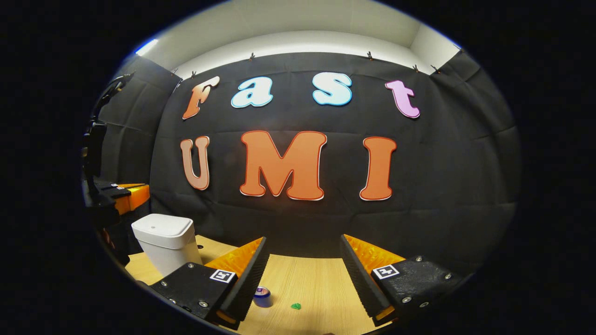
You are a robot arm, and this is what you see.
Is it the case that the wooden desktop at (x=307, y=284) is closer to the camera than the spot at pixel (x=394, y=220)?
yes
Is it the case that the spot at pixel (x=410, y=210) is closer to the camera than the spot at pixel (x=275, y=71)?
yes
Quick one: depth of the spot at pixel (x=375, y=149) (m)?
Depth: 0.54 m.
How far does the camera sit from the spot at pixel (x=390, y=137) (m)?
I'd estimate 0.54 m.
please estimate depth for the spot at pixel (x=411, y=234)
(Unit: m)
I'd estimate 0.53 m.
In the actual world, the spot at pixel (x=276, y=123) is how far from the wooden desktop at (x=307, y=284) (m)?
Roughly 0.77 m in a straight line.
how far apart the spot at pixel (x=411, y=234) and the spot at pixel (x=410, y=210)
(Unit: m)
Straight line: 0.17 m.
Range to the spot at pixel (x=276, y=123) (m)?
Close to 0.60 m.
